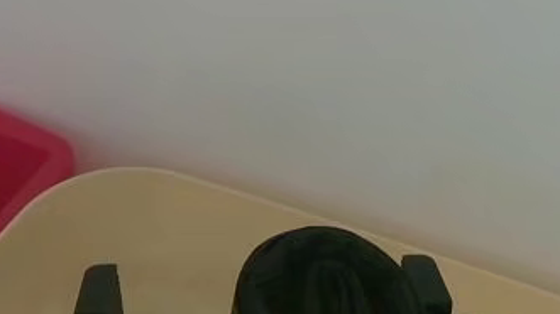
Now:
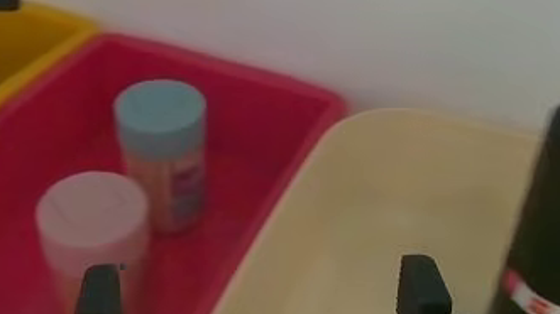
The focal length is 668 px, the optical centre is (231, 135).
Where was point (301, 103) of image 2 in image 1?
[18, 151]
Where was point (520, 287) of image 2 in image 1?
out of view
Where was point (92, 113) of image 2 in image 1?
out of view
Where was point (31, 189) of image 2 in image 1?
out of view
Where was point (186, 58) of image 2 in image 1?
out of view
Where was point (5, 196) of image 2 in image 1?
out of view
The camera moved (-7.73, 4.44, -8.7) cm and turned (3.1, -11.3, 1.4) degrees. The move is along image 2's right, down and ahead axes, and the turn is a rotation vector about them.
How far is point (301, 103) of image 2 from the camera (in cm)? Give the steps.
Match in image 1: (18, 151)
Lens distortion: small
Corrected for the turn = (18, 151) rotated by (-3.1, 11.3, -1.4) degrees = (157, 189)
Disparity in x = 157 - 301 = -144 px
Pixels from centre = 157 - 231 = -74 px
Depth = (focal length * move right - pixels from centre * move ahead) / disparity = (668 * (-7.73) - (-74) * (-8.7)) / (-144) = (-5163.64 - 643.8) / (-144) = -5807.44 / (-144) = 40.3 cm
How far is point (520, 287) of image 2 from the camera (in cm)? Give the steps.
Match in image 1: out of view, so can't triangulate
Estimated depth ~ 25.1 cm
